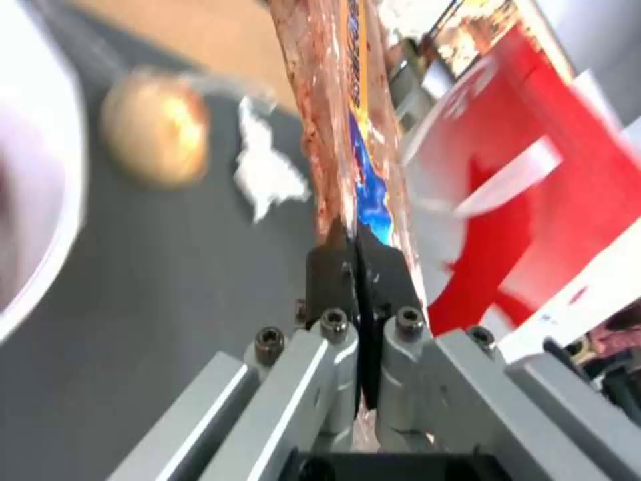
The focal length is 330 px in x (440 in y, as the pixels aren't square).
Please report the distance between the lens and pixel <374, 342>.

Approximately 100 millimeters

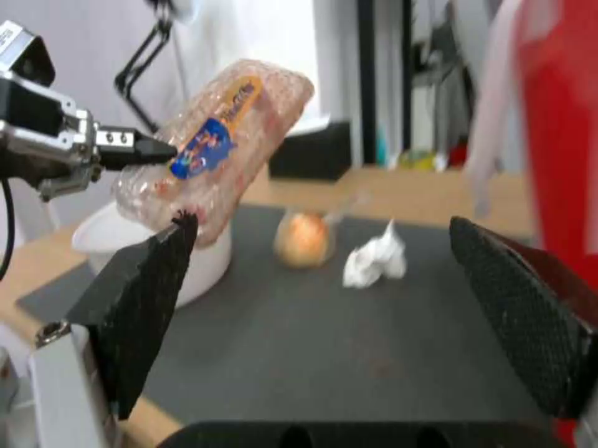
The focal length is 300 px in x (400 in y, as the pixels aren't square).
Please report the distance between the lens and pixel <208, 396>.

Approximately 311 millimeters

